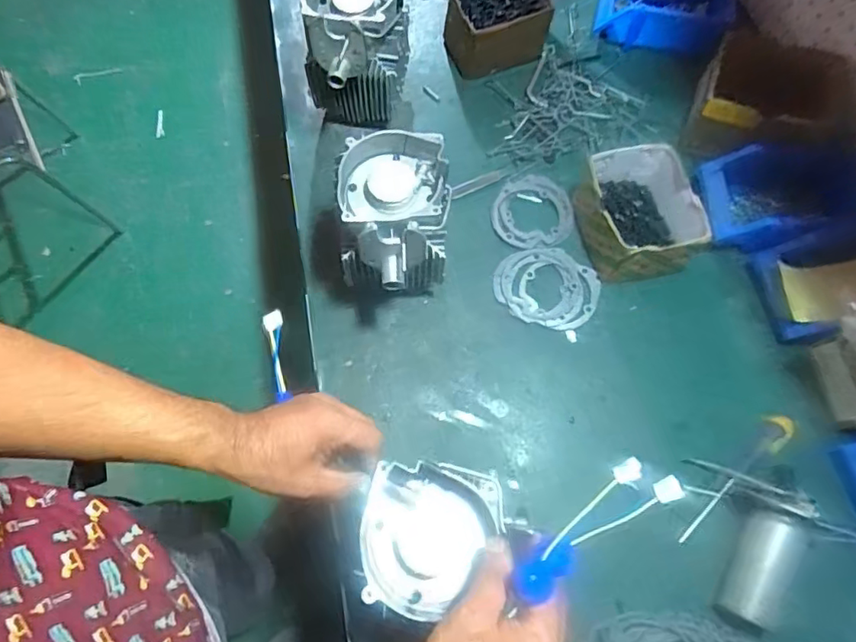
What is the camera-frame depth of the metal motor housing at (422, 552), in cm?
47.7
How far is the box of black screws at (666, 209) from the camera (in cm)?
73.3
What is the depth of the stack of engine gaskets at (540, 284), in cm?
74.7
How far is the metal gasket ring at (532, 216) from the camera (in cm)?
80.0
